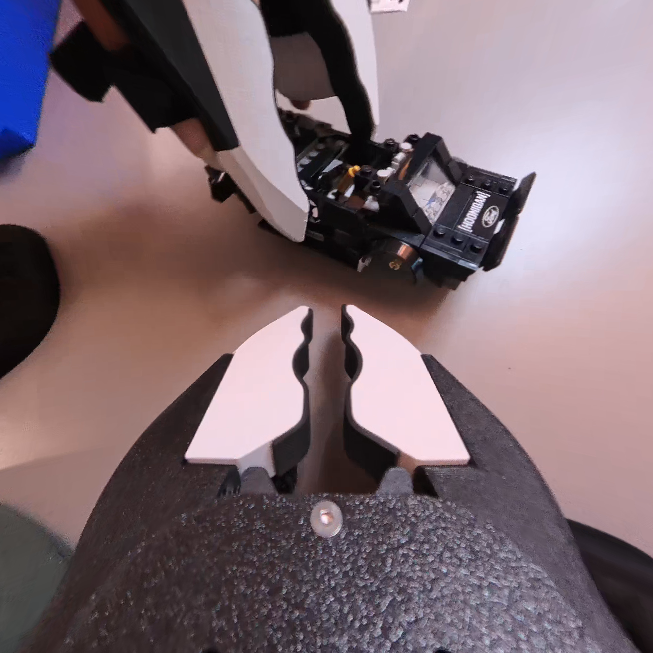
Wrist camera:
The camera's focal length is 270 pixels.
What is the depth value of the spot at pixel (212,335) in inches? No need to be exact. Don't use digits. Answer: Seven inches.
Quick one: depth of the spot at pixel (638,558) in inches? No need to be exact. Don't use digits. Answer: Four inches.
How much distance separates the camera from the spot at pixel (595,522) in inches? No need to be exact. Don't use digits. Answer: Five inches.
